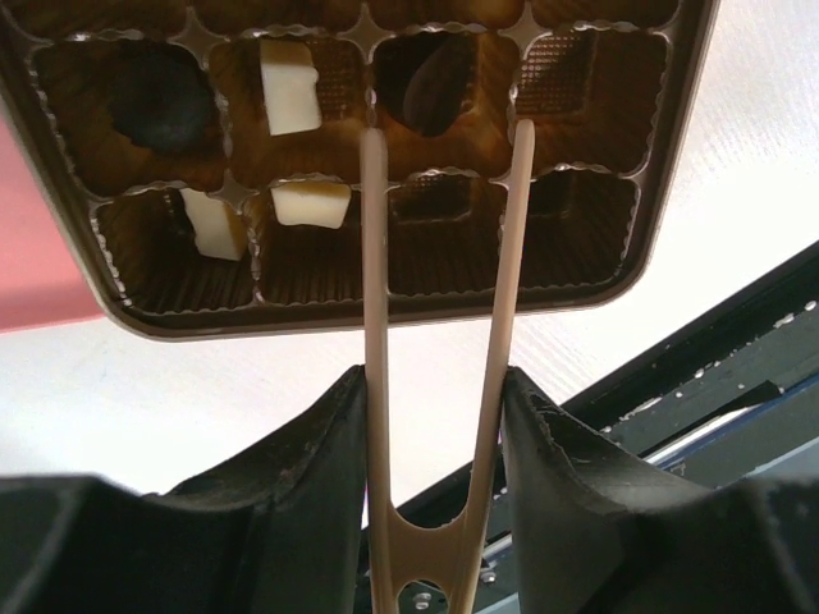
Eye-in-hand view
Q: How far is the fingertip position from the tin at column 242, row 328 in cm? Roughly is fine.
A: That's about 8 centimeters.
